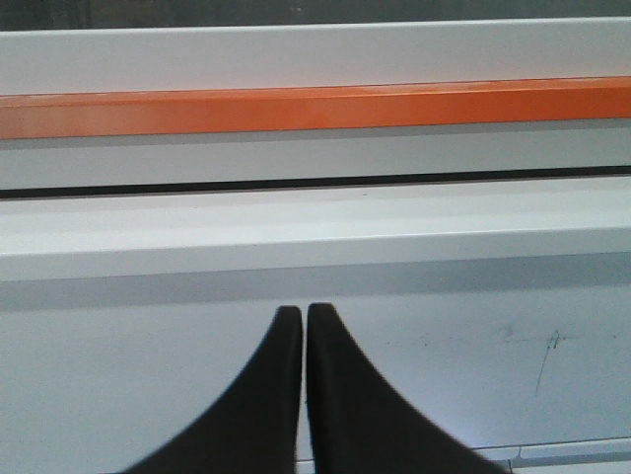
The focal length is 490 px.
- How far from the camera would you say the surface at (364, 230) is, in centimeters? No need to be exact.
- Somewhere near 30 centimeters.
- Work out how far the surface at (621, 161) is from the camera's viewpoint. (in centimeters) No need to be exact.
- About 35 centimeters from the camera.
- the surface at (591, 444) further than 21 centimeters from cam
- Yes.
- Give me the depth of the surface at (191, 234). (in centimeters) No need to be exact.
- It's 30 centimeters away.
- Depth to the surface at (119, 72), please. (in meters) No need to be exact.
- 0.30 meters, roughly.
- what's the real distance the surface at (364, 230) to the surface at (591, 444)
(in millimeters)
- I get 290 millimeters.
